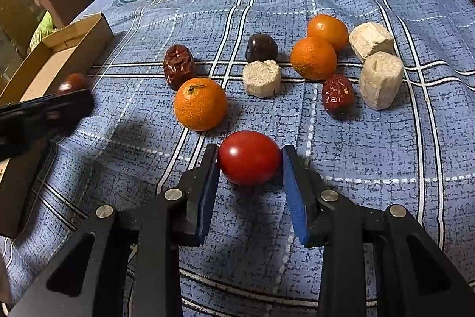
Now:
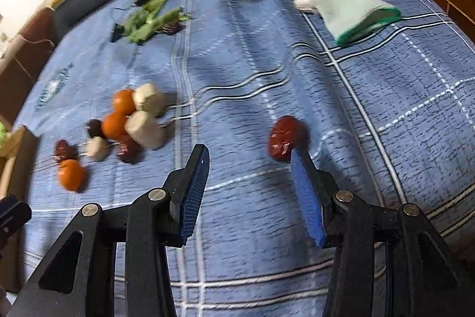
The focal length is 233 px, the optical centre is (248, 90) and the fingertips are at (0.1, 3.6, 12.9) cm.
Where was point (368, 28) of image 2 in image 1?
out of view
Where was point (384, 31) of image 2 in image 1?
out of view
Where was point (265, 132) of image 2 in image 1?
out of view
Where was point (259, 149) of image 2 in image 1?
out of view
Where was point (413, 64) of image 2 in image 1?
out of view
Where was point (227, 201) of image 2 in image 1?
[469, 196]
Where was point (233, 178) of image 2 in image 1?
out of view
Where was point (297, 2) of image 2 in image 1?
out of view
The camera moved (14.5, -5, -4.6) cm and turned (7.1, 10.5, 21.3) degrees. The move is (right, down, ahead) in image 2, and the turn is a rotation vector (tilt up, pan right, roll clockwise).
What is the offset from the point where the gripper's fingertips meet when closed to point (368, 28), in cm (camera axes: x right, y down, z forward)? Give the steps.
Same point in image 1: out of view, so can't triangulate
Depth by eye ≈ 18.8 cm
Right of the camera ≈ 11.0 cm
Down from the camera ≈ -5.7 cm
Offset = (right, down, depth) - fingertips = (11.0, -5.7, 18.8) - (0.1, 3.6, 12.9) = (10.9, -9.3, 5.9) cm
Between the fingers? no
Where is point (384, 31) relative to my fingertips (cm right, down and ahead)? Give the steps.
Same point in image 1: out of view, so can't triangulate
Depth by eye ≈ 18.1 cm
Right of the camera ≈ 12.4 cm
Down from the camera ≈ -5.4 cm
Offset = (right, down, depth) - fingertips = (12.4, -5.4, 18.1) - (0.1, 3.6, 12.9) = (12.3, -9.0, 5.2) cm
Between the fingers? no
